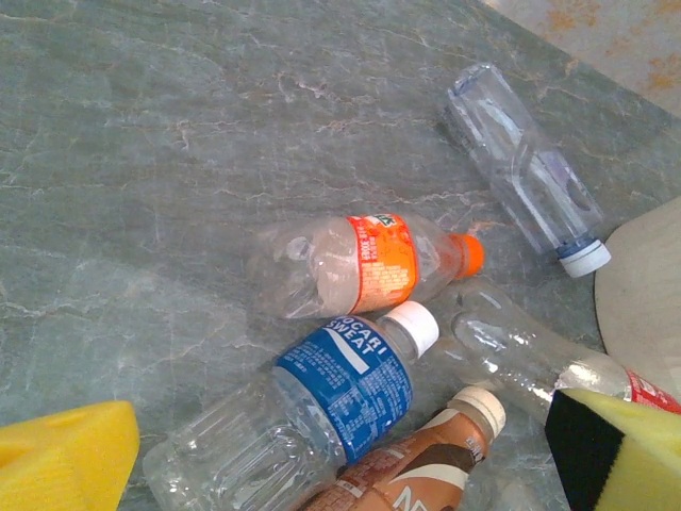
### If a sheet slid horizontally across the camera's lens and covered the blue-labelled bottle seen at 272,444 before the brown bottle seen at 417,474, which side did it come in from, left or right?
left

### If the brown bottle seen at 417,474 should be pushed away from the red label seen at 646,394, do the fingers go on its right or left side in the camera image?
right

### In a mirrored copy of this image, which would be further left, the blue-labelled bottle seen at 272,444 or the red label seen at 646,394?
the red label

### Printing this photo line by line beginning at the top, would the red label seen at 646,394 start printing earlier than the brown bottle seen at 417,474?
yes

